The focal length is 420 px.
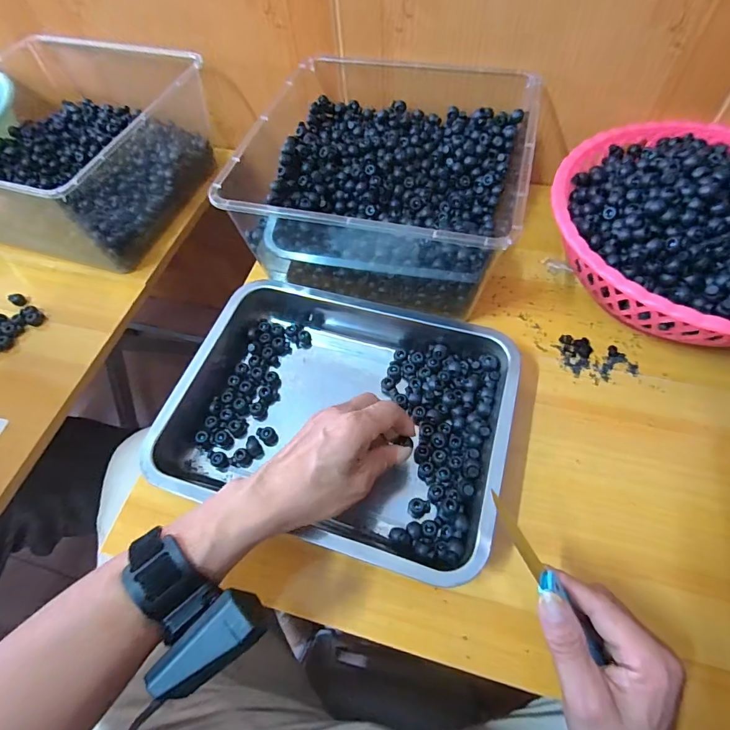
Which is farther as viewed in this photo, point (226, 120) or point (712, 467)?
point (226, 120)

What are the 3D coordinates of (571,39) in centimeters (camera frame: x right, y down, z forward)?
(22.7, -35.8, 46.2)

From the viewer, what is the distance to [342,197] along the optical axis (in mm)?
512

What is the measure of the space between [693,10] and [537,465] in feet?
1.555

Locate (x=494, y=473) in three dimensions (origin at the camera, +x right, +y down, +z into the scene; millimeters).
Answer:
(108, 91, 352)

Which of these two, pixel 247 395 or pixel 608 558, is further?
pixel 247 395

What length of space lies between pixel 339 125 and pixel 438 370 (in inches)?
14.30

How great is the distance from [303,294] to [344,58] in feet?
1.045

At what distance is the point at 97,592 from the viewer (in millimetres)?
258

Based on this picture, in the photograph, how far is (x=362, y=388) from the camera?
450 millimetres

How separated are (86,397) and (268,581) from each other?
0.523m

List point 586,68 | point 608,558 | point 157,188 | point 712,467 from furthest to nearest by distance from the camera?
point 157,188 → point 586,68 → point 712,467 → point 608,558

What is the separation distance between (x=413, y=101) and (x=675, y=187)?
13.05 inches

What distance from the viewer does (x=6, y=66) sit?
62.8 cm

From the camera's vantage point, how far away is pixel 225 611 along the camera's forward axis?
25.8 cm

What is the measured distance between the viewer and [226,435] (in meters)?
0.426

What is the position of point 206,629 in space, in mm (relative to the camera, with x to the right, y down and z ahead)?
(-97, 162, 256)

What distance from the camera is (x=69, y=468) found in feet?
1.747

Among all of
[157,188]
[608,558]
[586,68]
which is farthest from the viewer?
[157,188]

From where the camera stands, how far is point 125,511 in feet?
1.335

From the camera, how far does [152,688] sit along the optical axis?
0.826ft

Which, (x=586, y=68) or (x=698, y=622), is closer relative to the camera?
(x=698, y=622)

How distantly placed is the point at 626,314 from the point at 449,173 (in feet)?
0.860
